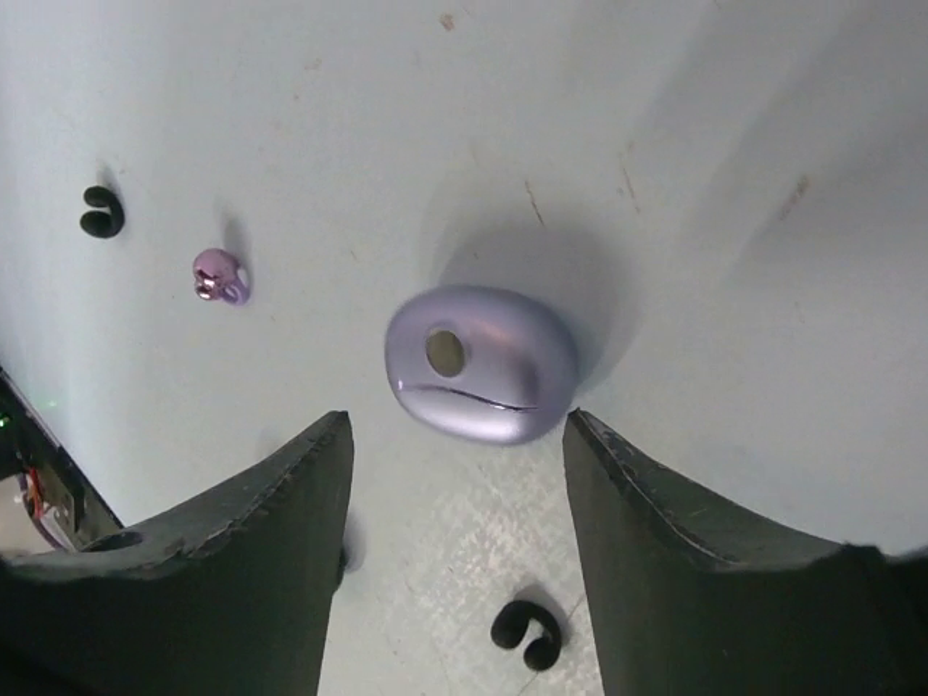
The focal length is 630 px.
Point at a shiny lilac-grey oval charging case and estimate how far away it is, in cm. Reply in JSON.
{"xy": [483, 355], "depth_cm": 17.2}
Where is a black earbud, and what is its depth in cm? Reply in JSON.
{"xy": [521, 612], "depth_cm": 23.1}
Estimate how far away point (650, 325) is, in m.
0.169
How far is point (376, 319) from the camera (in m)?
0.234
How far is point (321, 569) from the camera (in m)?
0.110
